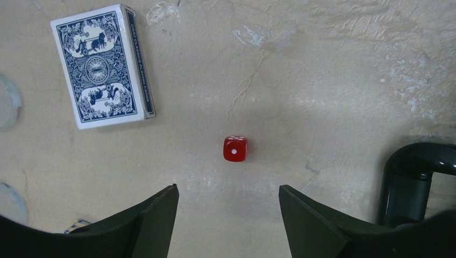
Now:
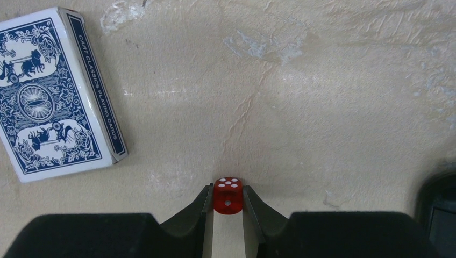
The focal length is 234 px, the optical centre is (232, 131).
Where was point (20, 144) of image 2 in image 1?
[82, 100]
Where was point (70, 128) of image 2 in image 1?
[117, 89]
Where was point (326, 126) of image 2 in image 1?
[308, 102]
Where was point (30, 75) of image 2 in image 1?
[96, 50]
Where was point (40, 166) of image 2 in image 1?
[93, 117]
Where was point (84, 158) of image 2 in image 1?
[124, 112]
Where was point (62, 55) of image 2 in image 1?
[119, 37]
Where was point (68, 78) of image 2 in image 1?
[121, 53]
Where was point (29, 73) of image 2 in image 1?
[95, 49]
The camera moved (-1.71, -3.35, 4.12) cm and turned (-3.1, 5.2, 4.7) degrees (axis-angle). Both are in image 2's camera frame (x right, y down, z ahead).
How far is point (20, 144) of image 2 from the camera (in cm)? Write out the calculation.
Match in image 1: (82, 100)
Lens distortion: small
Without the rotation = (82, 100) rotated by (3.1, -5.2, -4.7) degrees = (46, 99)
Shift in y = 99 − 144 = -45 px
Pixels from centre = 99 − 131 = -32 px
Depth = (focal length × move down − pixels from centre × move ahead) ÷ shift = (234 × (-3.35) − (-32) × 4.12) ÷ (-45) = (-783.9 − (-131.84)) ÷ (-45) = -652.06 ÷ (-45) = 14.5 cm
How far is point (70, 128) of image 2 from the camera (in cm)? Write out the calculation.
Match in image 1: (117, 89)
Lens distortion: small
Without the rotation = (117, 89) rotated by (3.1, -5.2, -4.7) degrees = (84, 84)
Shift in y = 84 − 128 = -44 px
Pixels from centre = 84 − 131 = -47 px
Depth = (focal length × move down − pixels from centre × move ahead) ÷ shift = (234 × (-3.35) − (-47) × 4.12) ÷ (-44) = (-783.9 − (-193.64)) ÷ (-44) = -590.26 ÷ (-44) = 13.4 cm
